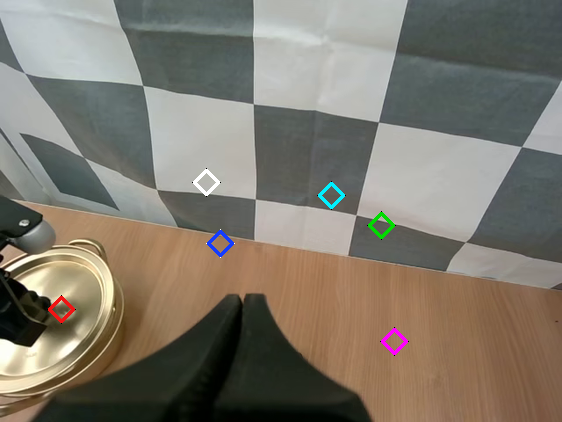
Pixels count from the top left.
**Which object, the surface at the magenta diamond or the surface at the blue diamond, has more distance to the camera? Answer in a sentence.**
For the surface at the magenta diamond versus the surface at the blue diamond, the deeper object is the surface at the blue diamond.

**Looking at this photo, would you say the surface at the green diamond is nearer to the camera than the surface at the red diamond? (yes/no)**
no

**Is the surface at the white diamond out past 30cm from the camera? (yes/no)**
yes

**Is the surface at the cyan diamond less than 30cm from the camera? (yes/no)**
no

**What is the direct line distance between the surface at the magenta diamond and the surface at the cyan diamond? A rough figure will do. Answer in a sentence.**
The Euclidean distance from the surface at the magenta diamond to the surface at the cyan diamond measures 22cm.

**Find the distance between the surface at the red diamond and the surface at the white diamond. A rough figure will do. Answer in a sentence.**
The surface at the white diamond lies at a distance from the surface at the red diamond of about 25cm.

